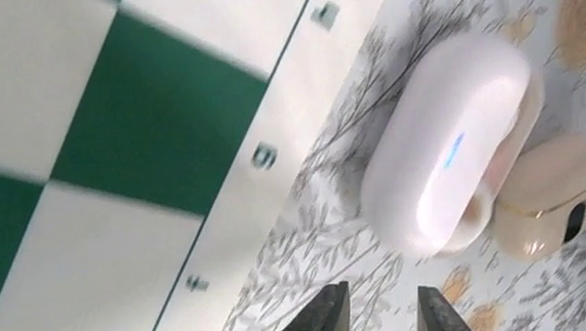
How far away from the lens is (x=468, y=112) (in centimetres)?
15.3

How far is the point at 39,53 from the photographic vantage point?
116mm

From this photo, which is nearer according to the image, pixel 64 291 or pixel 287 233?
pixel 64 291

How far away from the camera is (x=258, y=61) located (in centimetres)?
14.1

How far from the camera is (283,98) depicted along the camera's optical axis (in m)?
0.148

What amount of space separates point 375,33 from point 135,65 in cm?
6.3

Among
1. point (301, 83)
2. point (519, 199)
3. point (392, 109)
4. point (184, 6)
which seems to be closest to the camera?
point (184, 6)

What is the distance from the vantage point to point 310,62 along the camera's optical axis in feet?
0.487

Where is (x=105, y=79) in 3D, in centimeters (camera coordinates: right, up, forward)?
(-3.6, 1.6, 12.4)

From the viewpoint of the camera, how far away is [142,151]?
0.438 feet

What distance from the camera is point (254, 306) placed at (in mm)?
170

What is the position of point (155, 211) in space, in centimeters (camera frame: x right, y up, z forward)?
(-3.1, -1.1, 14.1)

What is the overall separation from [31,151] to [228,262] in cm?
5.6

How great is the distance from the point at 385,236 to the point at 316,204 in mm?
21

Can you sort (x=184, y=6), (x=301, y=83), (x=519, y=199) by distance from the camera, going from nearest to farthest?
1. (x=184, y=6)
2. (x=301, y=83)
3. (x=519, y=199)

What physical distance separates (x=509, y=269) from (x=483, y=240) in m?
0.032

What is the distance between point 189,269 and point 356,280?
6.1 cm

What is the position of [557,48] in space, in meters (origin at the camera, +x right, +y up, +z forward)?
(0.094, 0.042, 0.203)

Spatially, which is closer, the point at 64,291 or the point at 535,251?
the point at 64,291

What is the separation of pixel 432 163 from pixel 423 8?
4.3cm

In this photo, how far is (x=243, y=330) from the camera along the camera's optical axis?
0.563ft

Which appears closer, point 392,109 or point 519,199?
point 392,109

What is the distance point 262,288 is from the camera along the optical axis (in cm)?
16.9
